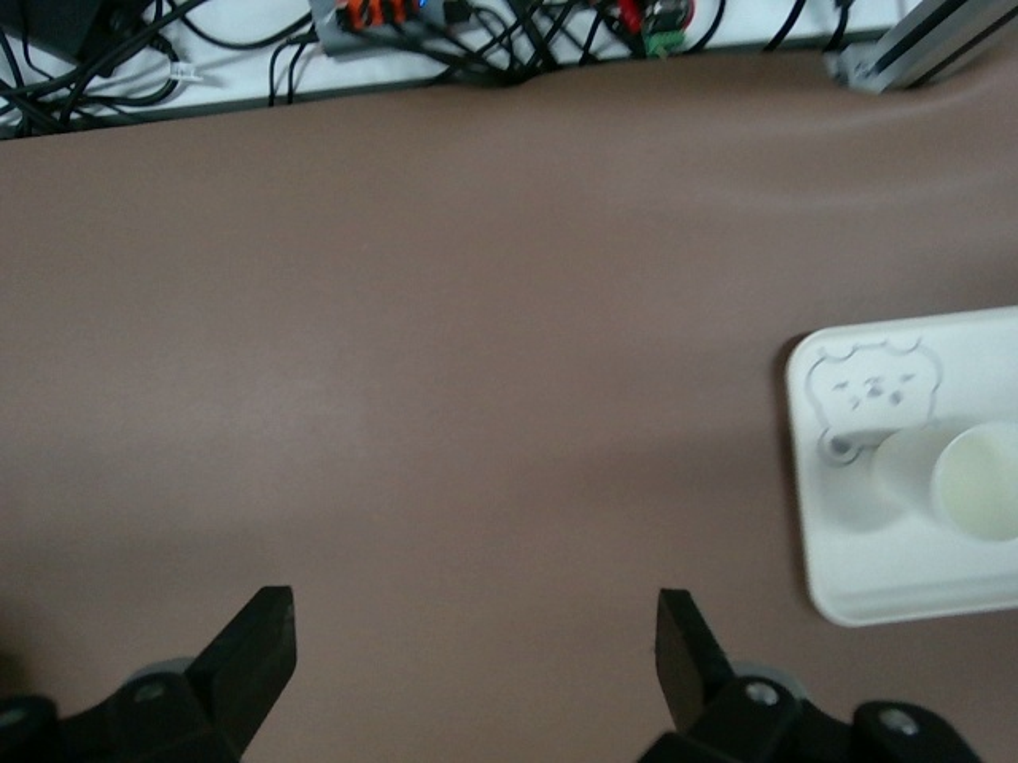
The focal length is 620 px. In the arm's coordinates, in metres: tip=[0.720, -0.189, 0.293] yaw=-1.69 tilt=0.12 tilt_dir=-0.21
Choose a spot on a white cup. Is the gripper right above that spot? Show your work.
White cup: at (951, 472)
Where the gripper would land: (497, 483)
Error right in the picture ≈ 0.288 m
Error up in the picture ≈ 0.010 m
Picture right, in the arm's axes = (cos(yaw), sin(yaw)) = (cos(-1.69), sin(-1.69)) = (-0.119, -0.993)
Picture up, in the arm's axes = (-sin(yaw), cos(yaw)) = (0.993, -0.119)
Move = error right × picture right + error up × picture up = 0.288 × (-0.119, -0.993) + 0.010 × (0.993, -0.119) = (-0.024, -0.287) m
Goal = tip + move = (0.720, -0.189) + (-0.024, -0.287) = (0.696, -0.476) m
Distance to move = √((-0.024)² + (-0.287)²) = 0.288 m
Lined up (within 0.02 m)? 0.288 ≥ 0.02, so no
